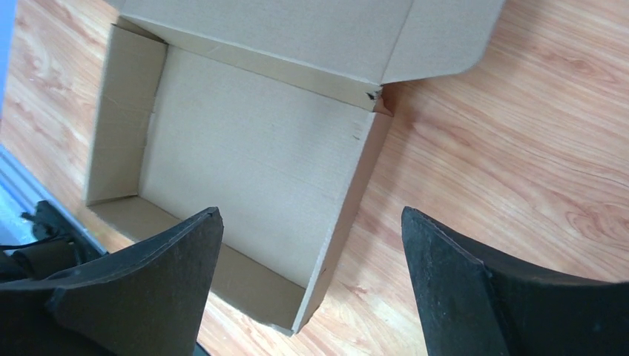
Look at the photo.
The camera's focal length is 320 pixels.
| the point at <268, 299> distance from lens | 284 mm |
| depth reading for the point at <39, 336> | 55 mm |
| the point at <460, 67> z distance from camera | 179 mm |
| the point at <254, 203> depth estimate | 327 mm |
